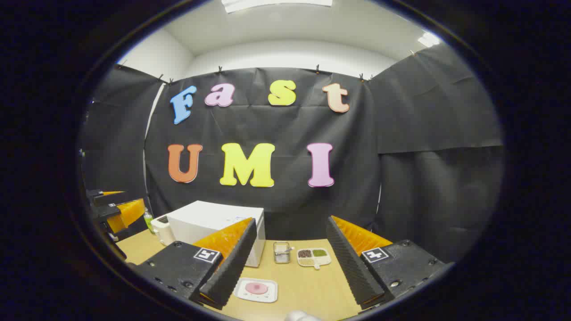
Depth reading at the microwave oven at pixel (214,223)?
[1] 19.1in
[2] 30.9in
1
What's the spatial distance between the divided dish at pixel (313,257) and the microwave oven at pixel (214,223)?
[1] 8.9in
[2] 19.5in
2
Please report the distance between the lens and the divided dish at pixel (313,257).
[1] 21.4in
[2] 38.5in
1
Find the distance between the spot at pixel (390,148) and the camera.
[1] 16.6in
[2] 29.0in
2
Tell which is farther away: the spot at pixel (342,134) or the small metal box at pixel (282,252).
[1] the spot at pixel (342,134)
[2] the small metal box at pixel (282,252)
1
Please compute the straight-line distance between the spot at pixel (257,97) and the small metal box at pixel (282,252).
[1] 42.2in
[2] 92.0in
[3] 200.5in
[4] 19.4in
1
Say the depth of the spot at pixel (170,156).
[1] 61.3in
[2] 124.8in
[3] 30.1in
3
Estimate the camera's range to the spot at pixel (257,97).
[1] 34.5in
[2] 18.1in
1
